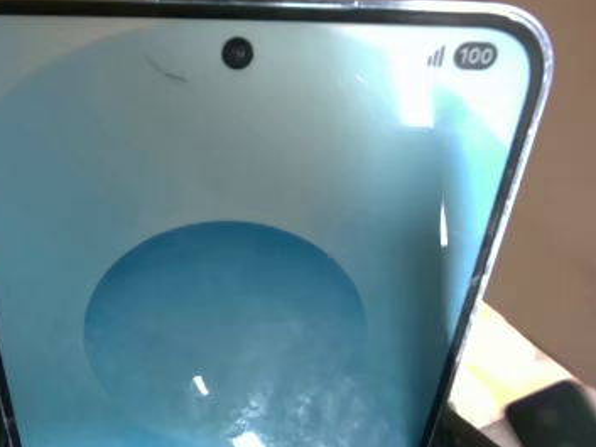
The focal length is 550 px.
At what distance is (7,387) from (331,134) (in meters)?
0.058

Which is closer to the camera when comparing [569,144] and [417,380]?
[417,380]

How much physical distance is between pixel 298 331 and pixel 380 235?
0.058 feet

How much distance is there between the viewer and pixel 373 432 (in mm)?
86

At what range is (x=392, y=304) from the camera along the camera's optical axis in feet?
0.251

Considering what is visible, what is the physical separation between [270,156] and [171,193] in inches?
0.50

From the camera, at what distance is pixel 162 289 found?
0.071 m

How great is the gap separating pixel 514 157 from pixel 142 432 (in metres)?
0.064

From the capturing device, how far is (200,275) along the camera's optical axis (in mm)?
71

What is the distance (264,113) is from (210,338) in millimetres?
32

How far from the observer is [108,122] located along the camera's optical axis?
2.39 inches

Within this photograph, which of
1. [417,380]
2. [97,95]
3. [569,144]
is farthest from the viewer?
[569,144]

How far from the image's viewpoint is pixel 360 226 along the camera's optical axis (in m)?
0.071

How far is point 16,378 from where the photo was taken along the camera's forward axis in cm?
7.3

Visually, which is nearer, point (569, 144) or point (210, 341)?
point (210, 341)

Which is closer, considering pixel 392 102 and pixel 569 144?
pixel 392 102

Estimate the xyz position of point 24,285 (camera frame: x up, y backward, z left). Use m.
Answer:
(-0.008, -0.067, 0.036)

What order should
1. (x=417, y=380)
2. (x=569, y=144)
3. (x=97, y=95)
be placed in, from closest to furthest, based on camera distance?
(x=97, y=95)
(x=417, y=380)
(x=569, y=144)

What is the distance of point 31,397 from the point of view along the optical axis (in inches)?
2.95

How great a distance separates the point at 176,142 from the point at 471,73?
0.034 m

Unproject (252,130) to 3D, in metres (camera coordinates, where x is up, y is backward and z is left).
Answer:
(0.011, -0.064, 0.005)

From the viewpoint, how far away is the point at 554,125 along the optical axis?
0.741m

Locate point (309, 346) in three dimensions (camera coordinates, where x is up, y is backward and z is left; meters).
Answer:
(-0.017, -0.078, -0.001)
